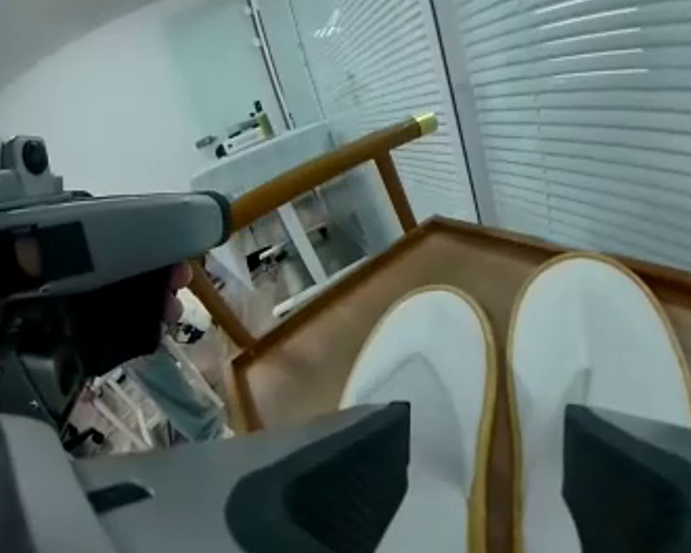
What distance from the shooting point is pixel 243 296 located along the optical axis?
215.9 cm

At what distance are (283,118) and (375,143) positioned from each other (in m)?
3.077

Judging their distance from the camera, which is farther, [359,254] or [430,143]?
[359,254]

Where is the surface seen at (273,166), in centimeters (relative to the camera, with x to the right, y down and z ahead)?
(-30.1, -42.5, 128.7)

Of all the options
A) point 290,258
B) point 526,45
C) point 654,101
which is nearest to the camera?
point 654,101

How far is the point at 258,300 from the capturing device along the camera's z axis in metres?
2.022

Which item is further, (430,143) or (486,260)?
(430,143)

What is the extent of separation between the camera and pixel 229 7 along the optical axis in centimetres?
252.2

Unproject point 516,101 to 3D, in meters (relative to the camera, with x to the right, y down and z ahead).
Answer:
(0.235, -0.266, 0.382)

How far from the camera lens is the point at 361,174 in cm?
132.3

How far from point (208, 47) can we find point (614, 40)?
3.416 meters

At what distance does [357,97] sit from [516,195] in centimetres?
65.8

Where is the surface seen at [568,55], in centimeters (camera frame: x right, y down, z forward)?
(24.4, -27.3, 26.3)

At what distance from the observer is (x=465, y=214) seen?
65.0 cm

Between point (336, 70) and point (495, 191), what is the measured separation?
2.521 ft

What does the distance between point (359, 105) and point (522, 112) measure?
0.665 metres

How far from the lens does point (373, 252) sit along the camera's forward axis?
5.737ft

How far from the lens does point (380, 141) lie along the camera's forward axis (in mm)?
341

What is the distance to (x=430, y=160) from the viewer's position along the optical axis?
0.677 metres

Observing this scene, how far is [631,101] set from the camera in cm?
21.8

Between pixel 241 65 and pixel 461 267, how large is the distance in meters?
3.310

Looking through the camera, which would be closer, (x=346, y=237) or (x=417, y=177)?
(x=417, y=177)

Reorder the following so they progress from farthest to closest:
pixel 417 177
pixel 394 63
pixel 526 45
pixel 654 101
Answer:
1. pixel 417 177
2. pixel 394 63
3. pixel 526 45
4. pixel 654 101
